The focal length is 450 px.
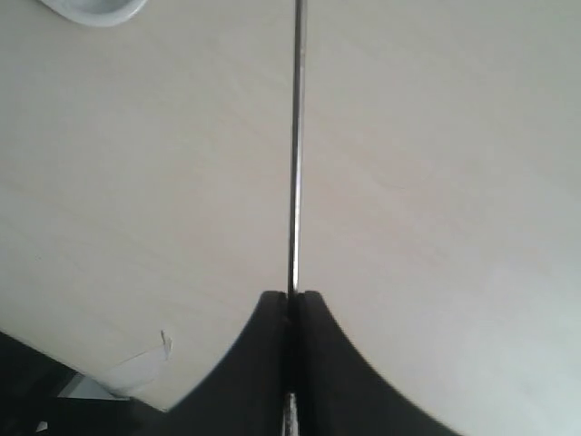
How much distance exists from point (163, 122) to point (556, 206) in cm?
27.5

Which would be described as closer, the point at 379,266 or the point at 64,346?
the point at 64,346

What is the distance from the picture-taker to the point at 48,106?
10.24 inches

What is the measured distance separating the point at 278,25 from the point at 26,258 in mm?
204

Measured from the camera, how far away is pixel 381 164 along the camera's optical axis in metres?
0.296

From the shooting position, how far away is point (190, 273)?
0.899 ft

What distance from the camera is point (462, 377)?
1.007 feet

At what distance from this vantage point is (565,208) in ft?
1.053

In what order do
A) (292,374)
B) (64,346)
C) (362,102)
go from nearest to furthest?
1. (292,374)
2. (64,346)
3. (362,102)

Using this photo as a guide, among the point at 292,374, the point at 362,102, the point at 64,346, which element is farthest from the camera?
the point at 362,102

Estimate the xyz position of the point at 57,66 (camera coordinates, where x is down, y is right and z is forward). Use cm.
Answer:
(-7.7, -13.4, 26.1)

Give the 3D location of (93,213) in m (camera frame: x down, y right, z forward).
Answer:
(0.008, -0.115, 0.264)

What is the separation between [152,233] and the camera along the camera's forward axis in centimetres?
27.0

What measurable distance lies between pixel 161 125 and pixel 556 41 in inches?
10.99

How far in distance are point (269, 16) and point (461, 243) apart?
0.644 feet

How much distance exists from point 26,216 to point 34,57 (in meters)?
0.091

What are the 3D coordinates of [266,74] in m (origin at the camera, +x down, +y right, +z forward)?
(-0.079, -0.014, 0.282)

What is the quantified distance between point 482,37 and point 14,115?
11.81 inches

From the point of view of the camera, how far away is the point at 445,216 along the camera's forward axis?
30.4 centimetres

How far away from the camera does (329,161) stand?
0.290 m

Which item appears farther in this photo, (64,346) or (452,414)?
(452,414)

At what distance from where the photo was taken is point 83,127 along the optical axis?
0.263m

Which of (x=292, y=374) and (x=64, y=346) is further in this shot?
(x=64, y=346)
